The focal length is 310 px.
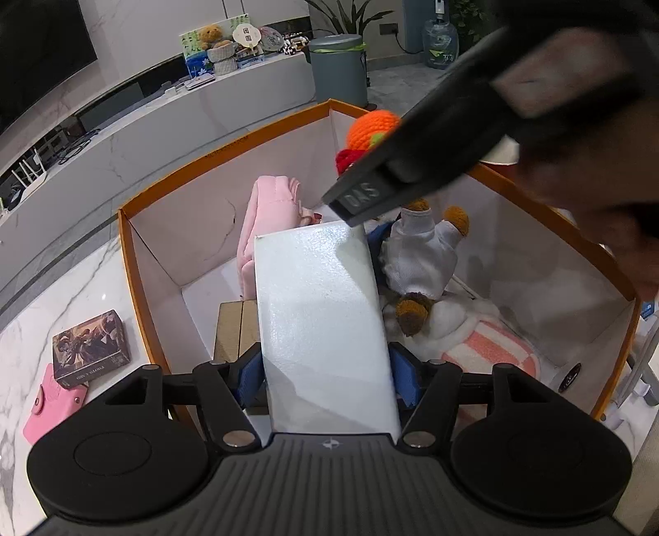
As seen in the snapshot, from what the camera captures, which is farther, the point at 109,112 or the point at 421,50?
the point at 421,50

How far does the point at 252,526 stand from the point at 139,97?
1.749 m

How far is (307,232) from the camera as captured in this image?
145 millimetres

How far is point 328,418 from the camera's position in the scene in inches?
4.55

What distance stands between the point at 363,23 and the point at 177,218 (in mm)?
1707

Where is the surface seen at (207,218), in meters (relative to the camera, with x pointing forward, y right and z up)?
(0.238, -0.104, 0.052)

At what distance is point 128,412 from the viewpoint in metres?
0.062

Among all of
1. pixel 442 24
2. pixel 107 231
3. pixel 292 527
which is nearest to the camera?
pixel 292 527

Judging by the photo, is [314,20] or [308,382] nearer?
[308,382]

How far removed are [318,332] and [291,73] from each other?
1525mm

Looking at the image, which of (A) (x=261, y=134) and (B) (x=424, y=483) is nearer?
(B) (x=424, y=483)

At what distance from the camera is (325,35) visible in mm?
1308

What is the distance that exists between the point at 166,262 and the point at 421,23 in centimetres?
226.4

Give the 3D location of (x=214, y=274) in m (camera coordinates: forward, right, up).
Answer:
(0.257, -0.103, 0.006)

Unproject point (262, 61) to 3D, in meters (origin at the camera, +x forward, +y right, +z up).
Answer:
(1.186, -0.341, 1.050)

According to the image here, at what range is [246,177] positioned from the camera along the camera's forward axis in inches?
9.45

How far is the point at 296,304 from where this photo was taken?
13.4cm

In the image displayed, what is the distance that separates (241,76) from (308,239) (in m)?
1.406

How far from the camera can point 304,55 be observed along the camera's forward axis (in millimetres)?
1204

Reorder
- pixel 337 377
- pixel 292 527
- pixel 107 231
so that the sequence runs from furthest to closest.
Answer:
pixel 107 231
pixel 337 377
pixel 292 527

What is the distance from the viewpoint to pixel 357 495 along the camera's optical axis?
46 millimetres

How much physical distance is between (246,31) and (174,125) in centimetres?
59.6

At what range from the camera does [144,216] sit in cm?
20.3
